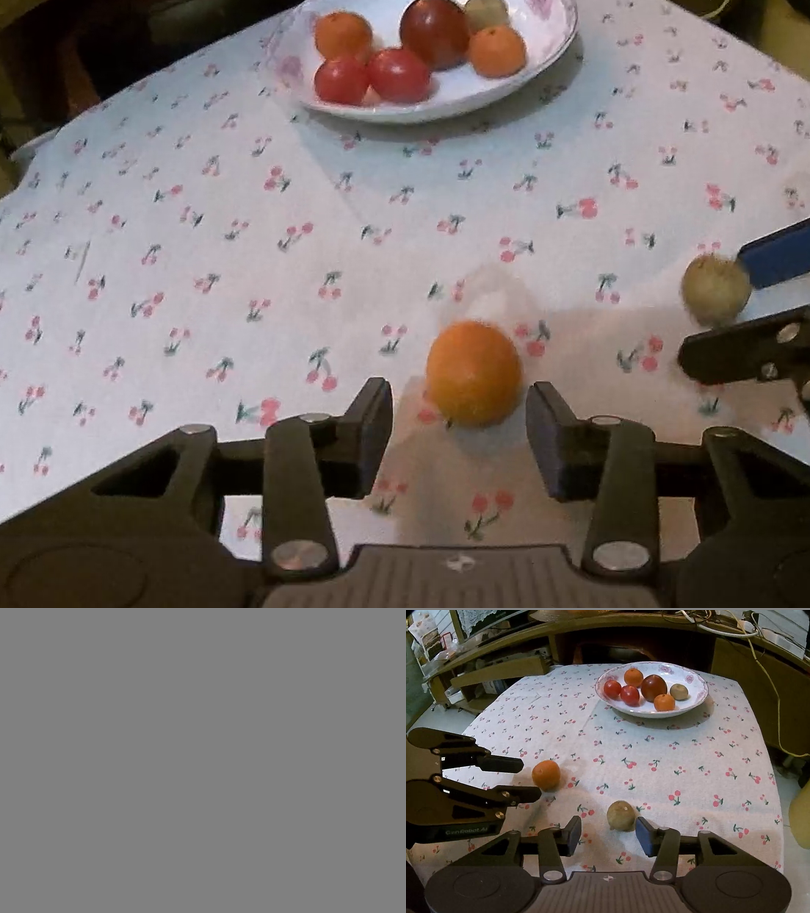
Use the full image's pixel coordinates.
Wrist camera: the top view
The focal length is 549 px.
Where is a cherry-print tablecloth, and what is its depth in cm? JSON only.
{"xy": [234, 226], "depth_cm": 25.3}
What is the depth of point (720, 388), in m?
0.18
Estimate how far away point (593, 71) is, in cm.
30.0
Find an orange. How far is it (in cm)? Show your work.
Location: (475, 375)
Endpoints: (474, 319), (474, 428)
Span in pixels = 428 - 319 = 109 px
True span ~ 3.3 cm
Depth = focal length * true span / span in pixels = 549 * 3.3 / 109 = 16.6 cm
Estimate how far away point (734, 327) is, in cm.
15.4
